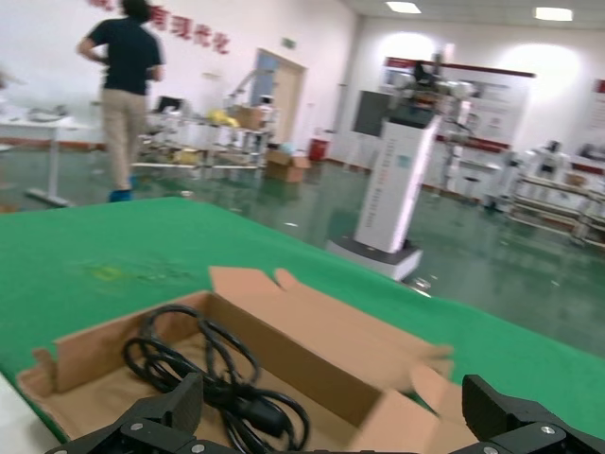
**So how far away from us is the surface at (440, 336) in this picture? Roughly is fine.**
57 cm or so.

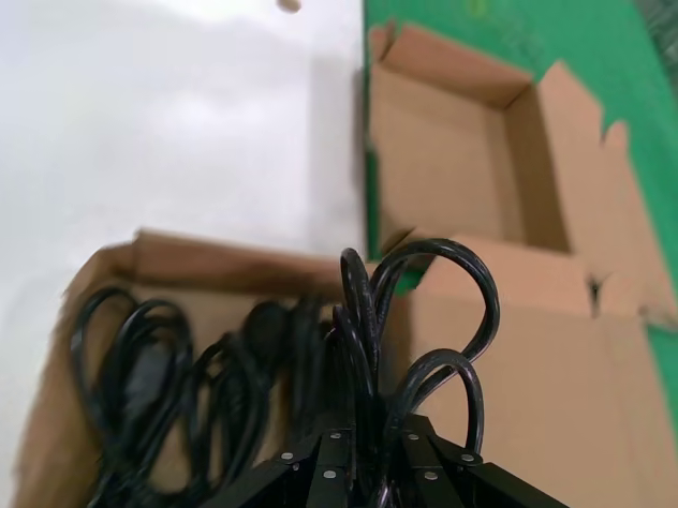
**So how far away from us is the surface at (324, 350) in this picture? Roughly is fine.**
27 cm or so.

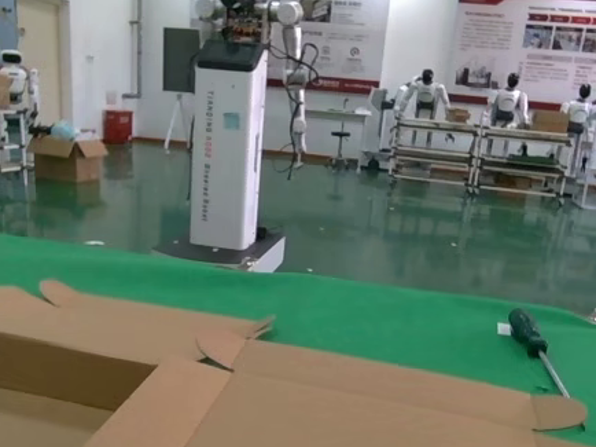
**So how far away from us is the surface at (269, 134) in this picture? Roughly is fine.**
658 cm or so.

